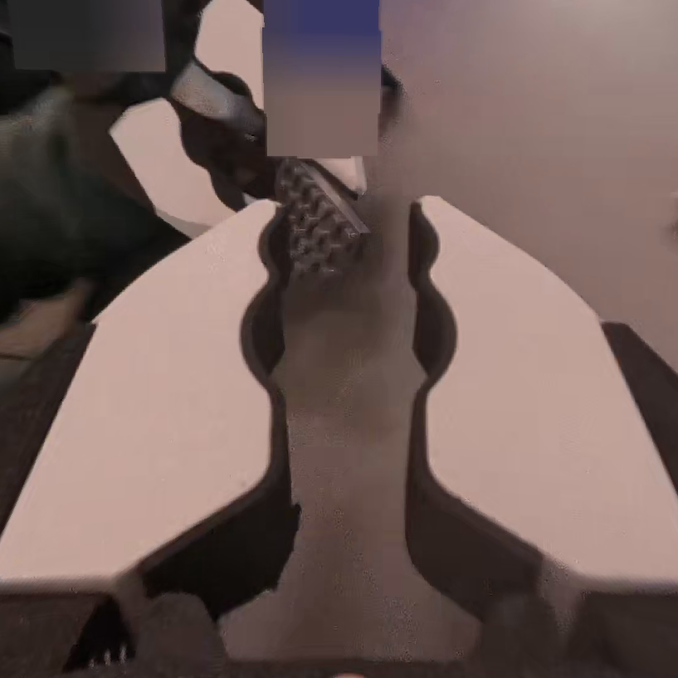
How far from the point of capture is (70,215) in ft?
1.30

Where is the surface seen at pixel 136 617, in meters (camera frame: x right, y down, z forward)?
(-0.019, 0.025, 0.068)

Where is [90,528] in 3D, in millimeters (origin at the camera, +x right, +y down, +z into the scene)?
(-25, 18, 71)

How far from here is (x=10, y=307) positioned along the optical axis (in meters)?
0.45

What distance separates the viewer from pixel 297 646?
0.22 metres

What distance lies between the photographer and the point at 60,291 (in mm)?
455

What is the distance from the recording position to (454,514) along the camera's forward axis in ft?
0.24

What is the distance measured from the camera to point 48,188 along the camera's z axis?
1.290ft

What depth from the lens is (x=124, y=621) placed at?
68 millimetres

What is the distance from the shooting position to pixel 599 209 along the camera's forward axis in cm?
22.7

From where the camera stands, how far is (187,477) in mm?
75
